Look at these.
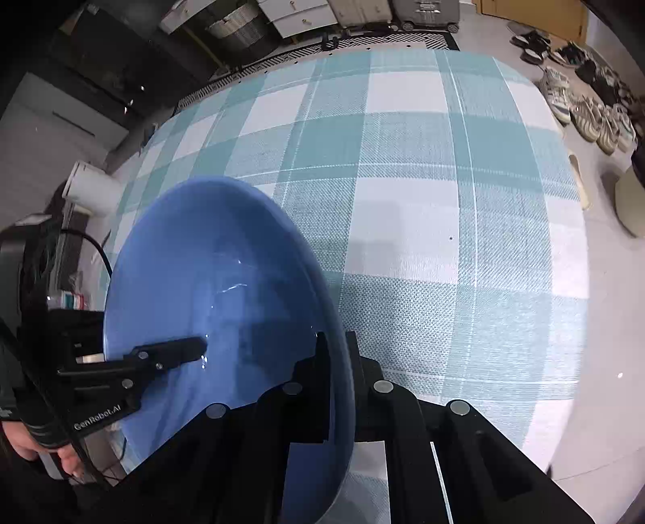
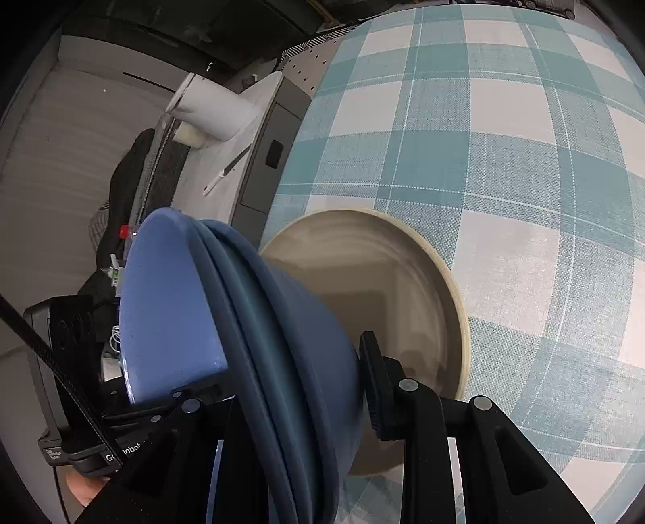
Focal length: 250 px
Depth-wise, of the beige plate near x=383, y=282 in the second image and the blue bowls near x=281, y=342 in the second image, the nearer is the blue bowls.
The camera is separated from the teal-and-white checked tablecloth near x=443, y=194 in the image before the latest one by 153 millimetres.
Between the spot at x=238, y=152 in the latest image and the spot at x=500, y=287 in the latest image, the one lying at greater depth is the spot at x=238, y=152 in the latest image.
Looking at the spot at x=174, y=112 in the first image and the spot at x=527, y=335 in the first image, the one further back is the spot at x=174, y=112 in the first image.
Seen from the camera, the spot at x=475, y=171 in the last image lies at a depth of 149 millimetres.
